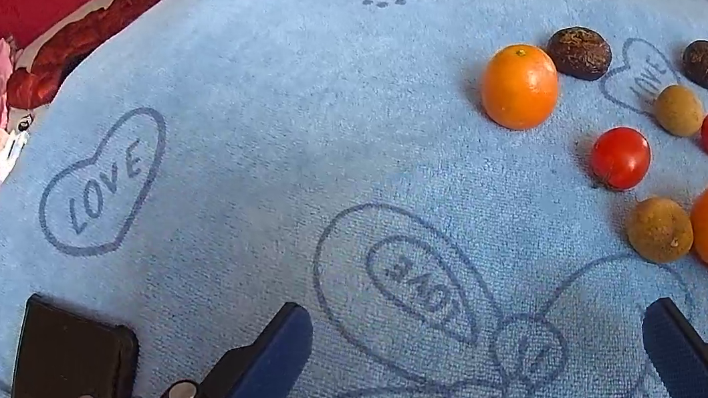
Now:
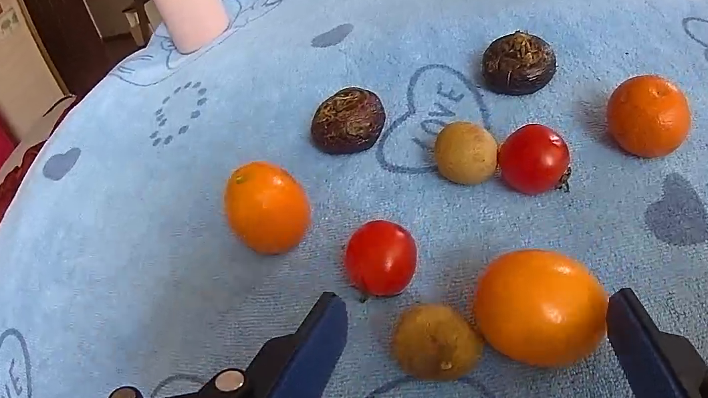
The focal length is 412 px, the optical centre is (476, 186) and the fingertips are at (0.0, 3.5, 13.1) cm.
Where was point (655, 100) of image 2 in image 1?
out of view
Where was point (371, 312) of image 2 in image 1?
[600, 198]
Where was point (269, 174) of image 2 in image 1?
[543, 59]
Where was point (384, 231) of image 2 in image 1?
[634, 137]
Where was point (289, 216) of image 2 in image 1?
[547, 100]
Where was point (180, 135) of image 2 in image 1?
[397, 5]
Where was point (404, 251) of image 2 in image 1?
[644, 158]
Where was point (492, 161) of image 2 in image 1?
[699, 123]
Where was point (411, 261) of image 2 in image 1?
[645, 169]
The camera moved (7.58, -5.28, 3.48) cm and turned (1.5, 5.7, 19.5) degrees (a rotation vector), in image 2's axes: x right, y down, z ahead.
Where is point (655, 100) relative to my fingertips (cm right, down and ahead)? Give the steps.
In image 1: out of view, so can't triangulate
Estimated depth ~ 16.6 cm
Right of the camera ~ 7.8 cm
Down from the camera ~ -3.8 cm
Offset = (right, down, depth) - fingertips = (7.8, -3.8, 16.6) - (0.0, 3.5, 13.1) = (7.8, -7.3, 3.5) cm
Would closing now pinch that exact spot? no
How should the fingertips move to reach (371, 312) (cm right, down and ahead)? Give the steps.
In image 1: (600, 198)
Lens distortion: small
Corrected for the turn = (600, 198) rotated by (-1.5, -5.7, -19.5) degrees = (556, 174)
Disparity in x = 556 - 371 = 185 px
Pixels from centre = 556 - 476 = 80 px
Depth = (focal length * move right - pixels from centre * move ahead) / disparity = (412 * 7.58 - 80 * 3.48) / 185 = (3122.96 - 278.4) / 185 = 2844.56 / 185 = 15.4 cm
Right of the camera ~ -4.2 cm
Down from the camera ~ 5.0 cm
Offset = (right, down, depth) - fingertips = (-4.2, 5.0, 15.4) - (0.0, 3.5, 13.1) = (-4.2, 1.5, 2.3) cm
Would closing now pinch that exact spot? no
